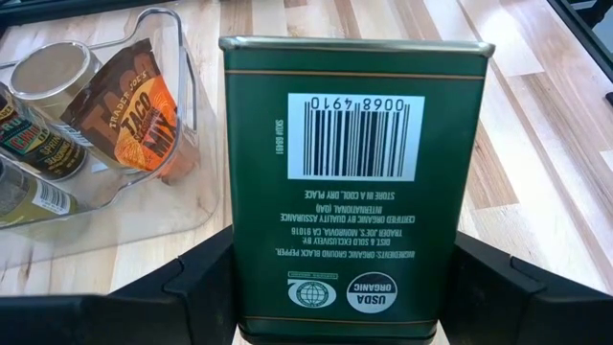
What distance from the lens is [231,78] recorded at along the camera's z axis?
64 millimetres

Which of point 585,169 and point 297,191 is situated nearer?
point 297,191

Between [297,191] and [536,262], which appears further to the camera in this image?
[536,262]

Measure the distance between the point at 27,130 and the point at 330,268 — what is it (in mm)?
311

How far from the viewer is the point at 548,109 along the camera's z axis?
301 mm

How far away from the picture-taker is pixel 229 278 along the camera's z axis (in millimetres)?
80

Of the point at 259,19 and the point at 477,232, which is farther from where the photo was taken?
the point at 259,19

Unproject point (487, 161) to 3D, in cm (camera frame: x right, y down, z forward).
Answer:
(16.3, -1.3, 28.1)

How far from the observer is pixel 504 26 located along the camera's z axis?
35.9cm

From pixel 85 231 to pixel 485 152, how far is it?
1.233 ft

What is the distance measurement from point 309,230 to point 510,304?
44 mm

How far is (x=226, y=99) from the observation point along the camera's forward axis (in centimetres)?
6.6

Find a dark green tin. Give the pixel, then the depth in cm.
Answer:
(350, 182), 7.1 cm

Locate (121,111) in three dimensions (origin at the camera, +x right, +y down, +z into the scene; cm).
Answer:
(-13.4, -4.6, 22.0)

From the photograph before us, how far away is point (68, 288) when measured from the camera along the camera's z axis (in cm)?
25.9

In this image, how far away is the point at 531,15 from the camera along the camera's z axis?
36.4 centimetres

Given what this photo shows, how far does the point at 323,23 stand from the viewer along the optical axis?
39.0cm

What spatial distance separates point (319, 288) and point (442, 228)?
0.112 feet
